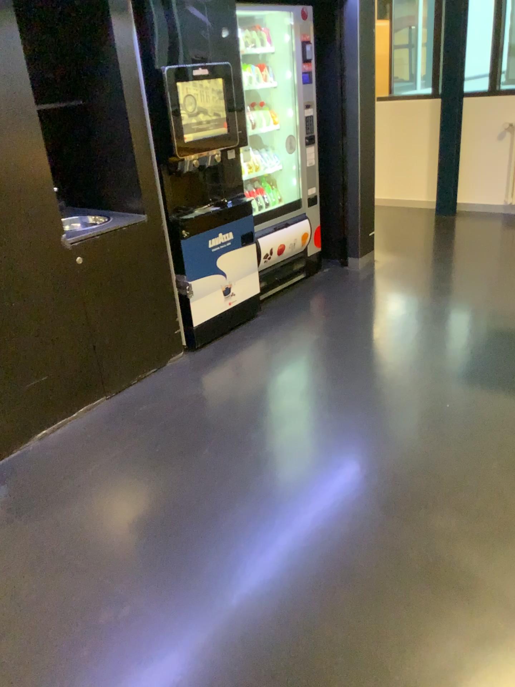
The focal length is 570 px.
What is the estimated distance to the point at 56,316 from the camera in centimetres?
258

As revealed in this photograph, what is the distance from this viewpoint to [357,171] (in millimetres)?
4191

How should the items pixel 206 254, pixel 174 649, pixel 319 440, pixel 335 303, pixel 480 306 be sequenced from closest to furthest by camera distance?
pixel 174 649, pixel 319 440, pixel 206 254, pixel 480 306, pixel 335 303

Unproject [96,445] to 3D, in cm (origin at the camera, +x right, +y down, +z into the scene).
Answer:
(-71, 49, 254)

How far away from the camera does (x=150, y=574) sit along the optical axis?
185 centimetres

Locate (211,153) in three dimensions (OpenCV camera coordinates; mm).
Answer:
(-240, -988, 3066)

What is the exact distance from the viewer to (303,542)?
1921 mm

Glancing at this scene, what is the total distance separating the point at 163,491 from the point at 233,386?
0.82m

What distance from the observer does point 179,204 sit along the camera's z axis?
312 cm

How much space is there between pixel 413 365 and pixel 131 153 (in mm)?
1787

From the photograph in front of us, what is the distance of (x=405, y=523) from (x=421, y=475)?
28cm

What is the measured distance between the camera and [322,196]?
14.0 feet

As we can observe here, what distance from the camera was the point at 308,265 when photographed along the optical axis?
4312 mm

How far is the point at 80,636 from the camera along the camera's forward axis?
1.66 m

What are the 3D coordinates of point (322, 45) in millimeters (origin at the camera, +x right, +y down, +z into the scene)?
(443, -1961, 3838)

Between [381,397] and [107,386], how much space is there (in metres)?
1.37

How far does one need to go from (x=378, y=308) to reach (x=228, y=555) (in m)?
2.19

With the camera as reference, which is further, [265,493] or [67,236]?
[67,236]

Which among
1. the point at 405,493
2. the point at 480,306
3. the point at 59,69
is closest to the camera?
the point at 405,493

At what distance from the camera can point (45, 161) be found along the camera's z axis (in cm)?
315

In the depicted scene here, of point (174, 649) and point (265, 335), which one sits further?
point (265, 335)

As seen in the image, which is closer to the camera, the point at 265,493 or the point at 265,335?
the point at 265,493

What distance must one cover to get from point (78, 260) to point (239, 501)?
52.3 inches
